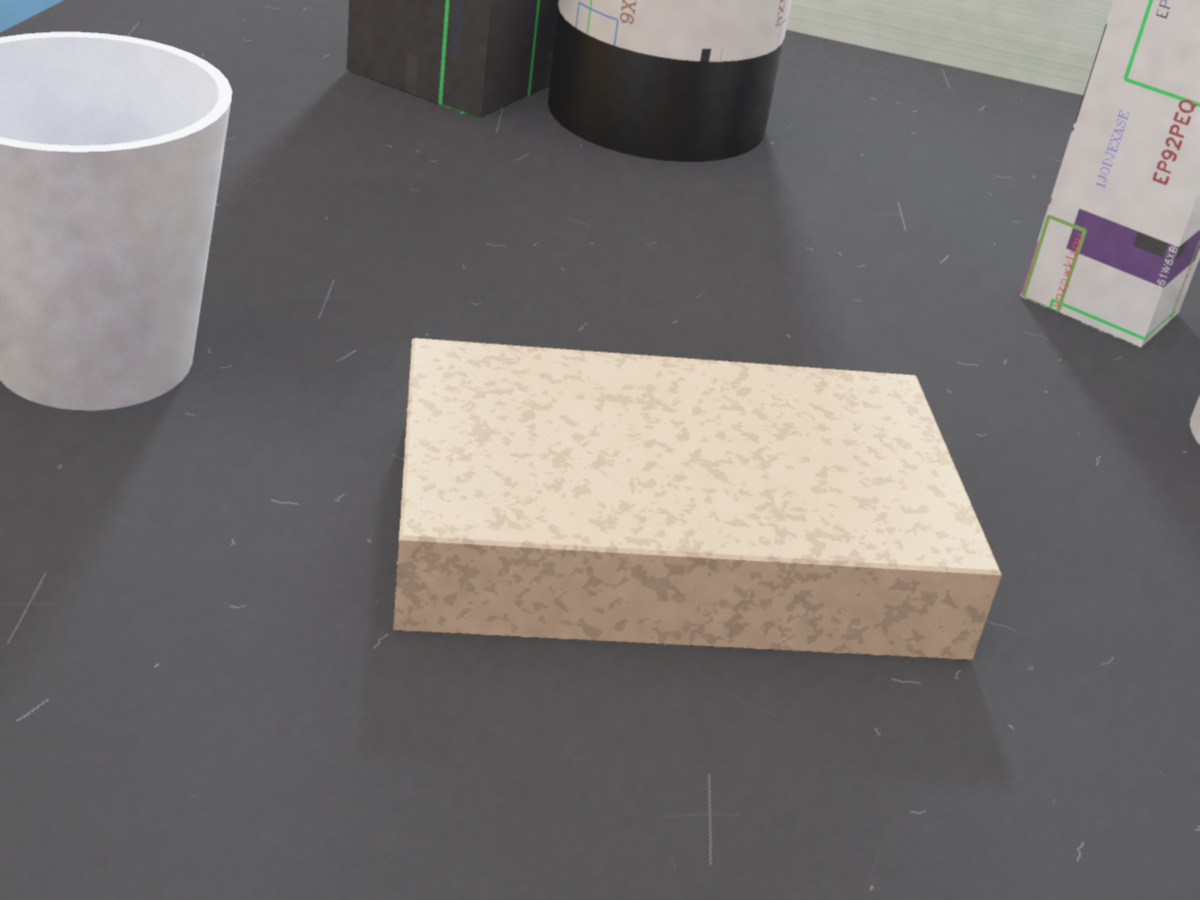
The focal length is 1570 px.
<question>Range to the cup located at (104, 214)?</question>
<answer>About 37.5 cm</answer>
<question>Looking at this photo, would you say the spot at (681, 68) is nearer to the camera than the spot at (27, 596)?</question>
<answer>No</answer>
<question>Estimate how far from the lens the spot at (621, 342) is.</question>
<answer>About 47.9 cm</answer>
<question>I need to know: is the spot at (1030, 326) nearer the camera than the box located at (683, 505) is?</question>
<answer>No</answer>
<question>How far away from the viewer does the spot at (443, 12) sit?</question>
<answer>About 59.0 cm</answer>
<question>What distance separates the cup located at (104, 214) from the spot at (696, 529)?</question>
<answer>About 16.0 cm</answer>
<question>Tell me the distance from the viewpoint to the spot at (724, 587).</question>
<answer>About 35.7 cm</answer>
